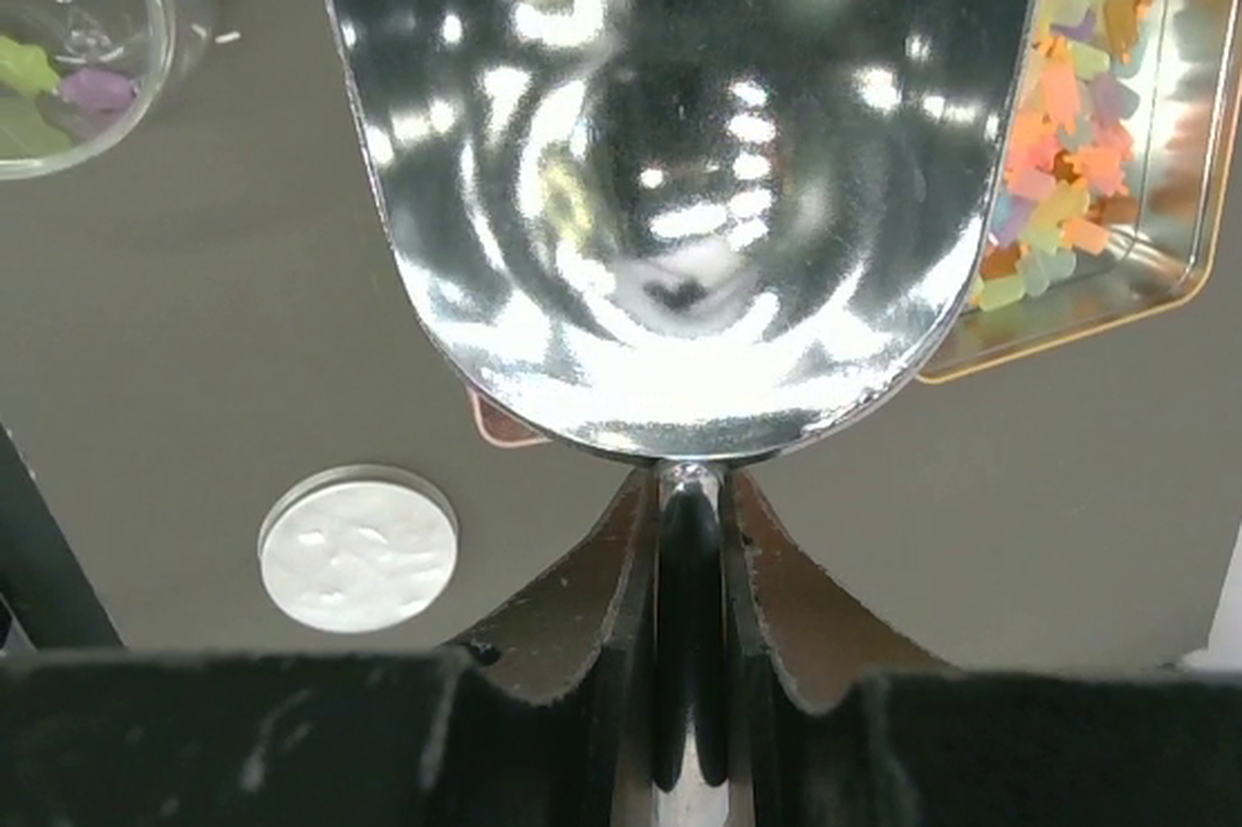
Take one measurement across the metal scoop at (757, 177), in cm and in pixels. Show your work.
Real size ≈ 6.6 cm
Edges: (373, 177), (996, 177)
Size in the image = 996 − 373 = 623 px
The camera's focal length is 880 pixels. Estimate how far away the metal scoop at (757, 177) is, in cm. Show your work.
Depth = focal length × real size / size in the image = 880 × 6.6 / 623 = 9.3 cm
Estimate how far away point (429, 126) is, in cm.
8.8
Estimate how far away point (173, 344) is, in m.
0.341
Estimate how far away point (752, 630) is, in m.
0.082
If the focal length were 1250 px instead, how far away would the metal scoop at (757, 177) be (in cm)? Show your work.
Depth = focal length × real size / size in the image = 1250 × 6.6 / 623 = 13.2 cm
